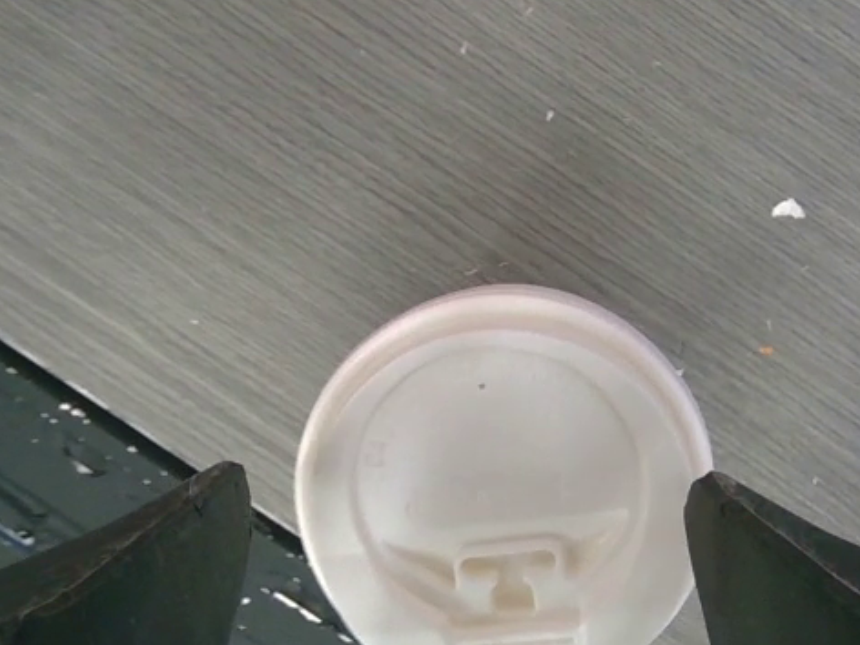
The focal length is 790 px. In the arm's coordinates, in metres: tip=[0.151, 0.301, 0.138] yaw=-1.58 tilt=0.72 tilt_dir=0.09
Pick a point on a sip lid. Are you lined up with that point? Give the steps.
Sip lid: at (505, 452)
Where the gripper would land if it went straight down: (470, 479)
Offset right in the picture: about 0.007 m
Offset up in the picture: about 0.006 m
Picture right, in the arm's axes = (cos(yaw), sin(yaw)) = (cos(-1.58), sin(-1.58)) = (-0.009, -1.000)
Picture up, in the arm's axes = (-sin(yaw), cos(yaw)) = (1.000, -0.009)
Move = offset right * picture right + offset up * picture up = 0.007 * (-0.009, -1.000) + 0.006 * (1.000, -0.009) = (0.006, -0.007) m
Goal = tip + move = (0.151, 0.301) + (0.006, -0.007) = (0.157, 0.294) m
Distance to move = sqrt(0.006^2 + (-0.007)^2) = 0.009 m
Lined up (within 0.02 m)? 0.009 < 0.02, so yes
